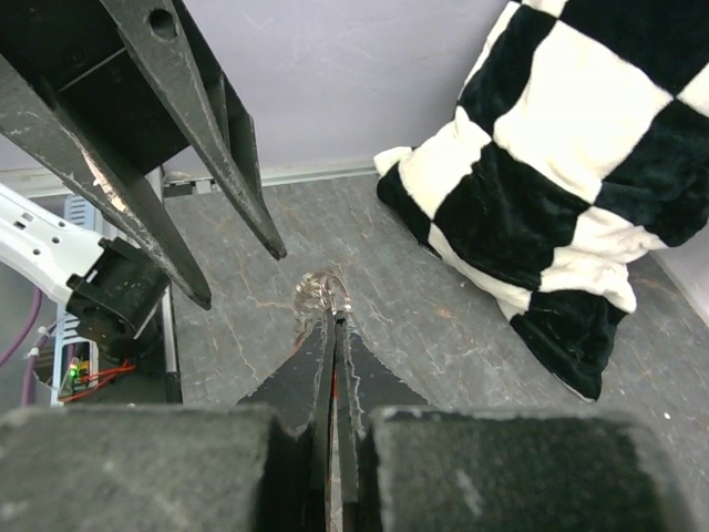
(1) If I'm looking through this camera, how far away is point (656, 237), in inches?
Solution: 22.6
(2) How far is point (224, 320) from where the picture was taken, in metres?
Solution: 0.576
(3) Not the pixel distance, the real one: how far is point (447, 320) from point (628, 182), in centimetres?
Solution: 25.9
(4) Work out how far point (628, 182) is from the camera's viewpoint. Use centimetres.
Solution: 53.1
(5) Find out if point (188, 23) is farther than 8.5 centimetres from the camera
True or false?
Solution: true
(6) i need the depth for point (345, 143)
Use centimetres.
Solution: 80.6
